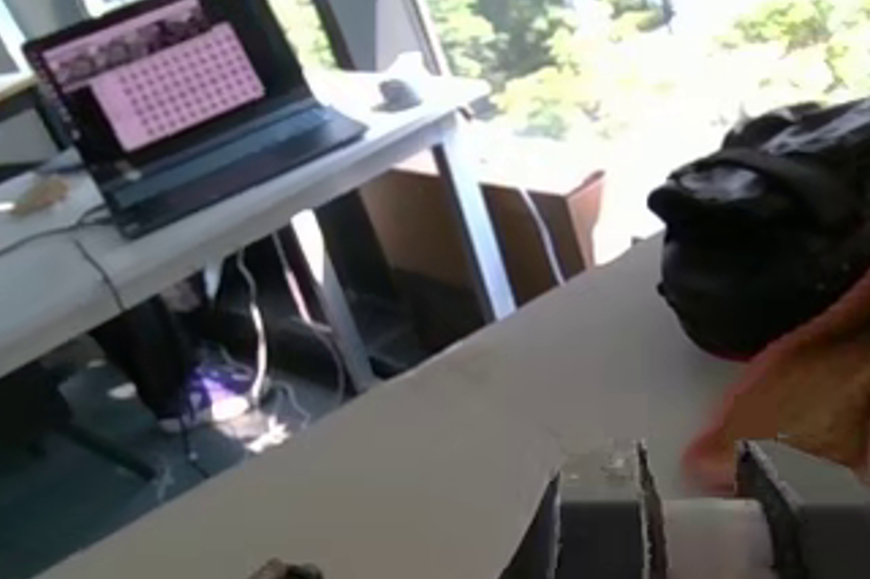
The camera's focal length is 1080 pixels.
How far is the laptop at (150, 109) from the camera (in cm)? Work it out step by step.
Real span ≈ 33.4 cm
Edge pixels: (73, 144), (289, 49)
Span in the image = √((289 − 73)² + (144 − 49)²) = 236 px
Depth = focal length × real span / span in the image = 1080 × 33.4 / 236 = 152.8 cm
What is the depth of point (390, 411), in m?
0.681
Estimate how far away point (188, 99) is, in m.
1.531
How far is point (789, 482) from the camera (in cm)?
8.7
